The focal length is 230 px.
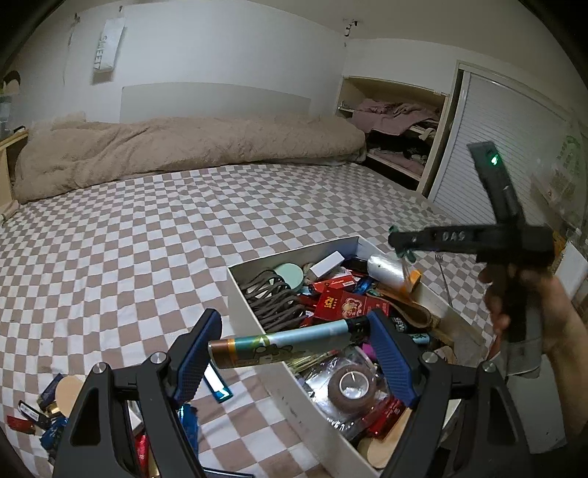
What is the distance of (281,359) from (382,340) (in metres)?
0.048

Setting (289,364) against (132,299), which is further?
(132,299)

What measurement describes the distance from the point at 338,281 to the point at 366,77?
147.2 cm

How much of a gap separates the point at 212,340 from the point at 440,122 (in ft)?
4.245

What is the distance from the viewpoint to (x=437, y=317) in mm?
294

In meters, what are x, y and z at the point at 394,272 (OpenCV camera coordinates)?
(0.158, 0.031, 0.323)

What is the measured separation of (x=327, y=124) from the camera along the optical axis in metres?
1.197

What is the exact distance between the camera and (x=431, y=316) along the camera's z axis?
26.4 cm

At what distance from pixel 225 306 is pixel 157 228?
305 mm

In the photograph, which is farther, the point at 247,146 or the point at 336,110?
the point at 336,110

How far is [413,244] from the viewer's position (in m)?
0.207

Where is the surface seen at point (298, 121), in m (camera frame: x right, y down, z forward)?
(0.039, -0.743, 1.130)

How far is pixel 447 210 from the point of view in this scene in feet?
3.195

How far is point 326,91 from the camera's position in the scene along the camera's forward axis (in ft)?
4.148

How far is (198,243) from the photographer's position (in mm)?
482

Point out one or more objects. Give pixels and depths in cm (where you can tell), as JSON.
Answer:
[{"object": "checkered bed", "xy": [129, 239], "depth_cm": 44.3}, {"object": "box", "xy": [254, 294], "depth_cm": 26.5}, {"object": "long tube", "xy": [283, 342], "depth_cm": 9.5}, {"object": "coiled grey cord", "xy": [274, 298]}, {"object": "beige blanket", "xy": [184, 147], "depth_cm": 79.9}, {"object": "round mint-green lid", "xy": [290, 274], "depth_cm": 32.4}]

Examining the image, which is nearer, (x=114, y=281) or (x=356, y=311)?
(x=356, y=311)

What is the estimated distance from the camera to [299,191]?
82.2 centimetres
